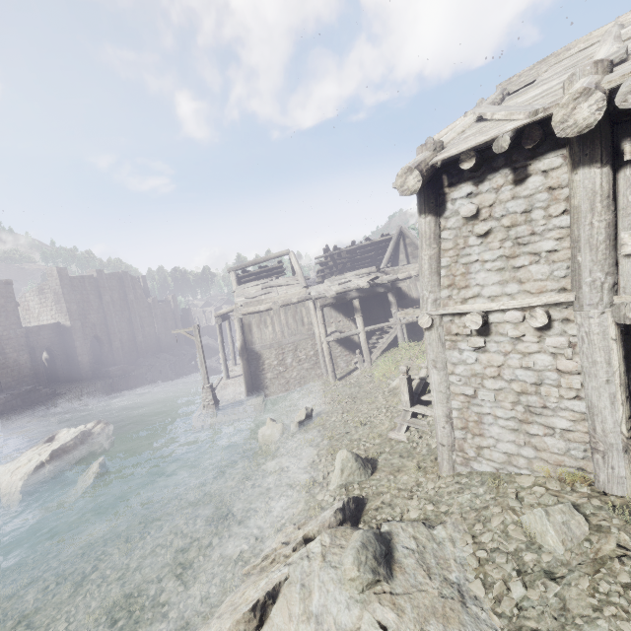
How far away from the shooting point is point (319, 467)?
968 cm

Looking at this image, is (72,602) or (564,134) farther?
(72,602)

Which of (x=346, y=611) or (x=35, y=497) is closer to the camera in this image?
(x=346, y=611)

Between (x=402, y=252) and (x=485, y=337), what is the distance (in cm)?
2183

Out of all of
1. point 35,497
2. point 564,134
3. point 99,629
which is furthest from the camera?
point 35,497

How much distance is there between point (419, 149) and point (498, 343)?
4.17 metres

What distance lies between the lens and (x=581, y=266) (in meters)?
4.82

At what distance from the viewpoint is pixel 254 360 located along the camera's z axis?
808 inches

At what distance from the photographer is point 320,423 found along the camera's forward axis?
13242 millimetres

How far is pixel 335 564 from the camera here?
509cm

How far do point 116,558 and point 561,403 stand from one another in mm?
11199

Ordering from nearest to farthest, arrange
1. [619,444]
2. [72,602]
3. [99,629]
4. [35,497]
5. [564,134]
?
[564,134] < [619,444] < [99,629] < [72,602] < [35,497]

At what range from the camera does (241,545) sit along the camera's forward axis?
7.53 metres

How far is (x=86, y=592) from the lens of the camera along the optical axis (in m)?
7.56

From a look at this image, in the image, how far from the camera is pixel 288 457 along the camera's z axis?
10.9 m

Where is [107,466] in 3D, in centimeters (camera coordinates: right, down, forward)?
(-927, 676, 1409)

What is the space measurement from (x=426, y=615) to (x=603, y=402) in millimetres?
3976

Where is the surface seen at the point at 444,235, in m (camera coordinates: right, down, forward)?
(2.63, -1.64, 6.45)

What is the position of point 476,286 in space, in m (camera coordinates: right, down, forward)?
(3.10, -0.56, 6.07)

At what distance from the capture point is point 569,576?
399 centimetres

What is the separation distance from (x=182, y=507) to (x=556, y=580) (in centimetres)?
961

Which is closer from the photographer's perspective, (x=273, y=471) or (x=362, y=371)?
(x=273, y=471)

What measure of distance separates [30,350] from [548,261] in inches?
1639
